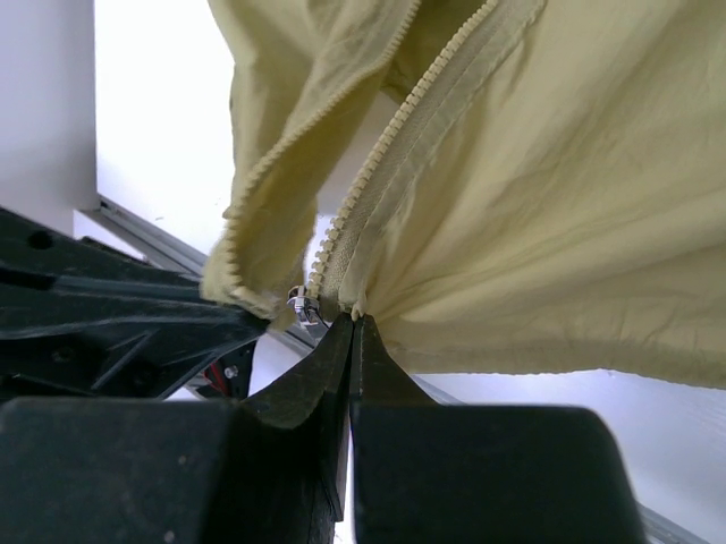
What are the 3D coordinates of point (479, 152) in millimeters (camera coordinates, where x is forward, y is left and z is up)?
(161, -38, 42)

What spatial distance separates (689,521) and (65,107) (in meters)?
0.711

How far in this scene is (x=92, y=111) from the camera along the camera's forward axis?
570 millimetres

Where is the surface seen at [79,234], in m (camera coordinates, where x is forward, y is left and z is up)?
(0.593, 0.395, 0.047)

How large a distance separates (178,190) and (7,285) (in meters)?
0.332

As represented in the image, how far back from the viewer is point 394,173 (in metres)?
0.145

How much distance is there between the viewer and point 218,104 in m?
0.395

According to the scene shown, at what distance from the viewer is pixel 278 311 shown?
0.145 meters

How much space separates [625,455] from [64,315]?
26.4 cm

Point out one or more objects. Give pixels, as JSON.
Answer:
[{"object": "zipper", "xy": [395, 136]}]

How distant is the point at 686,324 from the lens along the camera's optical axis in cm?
19.0

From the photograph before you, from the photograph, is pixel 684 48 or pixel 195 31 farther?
pixel 195 31

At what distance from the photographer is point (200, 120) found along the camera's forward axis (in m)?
0.416

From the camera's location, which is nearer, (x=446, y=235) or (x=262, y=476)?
(x=262, y=476)

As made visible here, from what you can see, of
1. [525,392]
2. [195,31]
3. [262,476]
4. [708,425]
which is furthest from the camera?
[195,31]

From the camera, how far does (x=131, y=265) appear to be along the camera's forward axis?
153 millimetres

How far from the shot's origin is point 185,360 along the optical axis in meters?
0.173

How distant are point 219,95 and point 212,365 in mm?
247
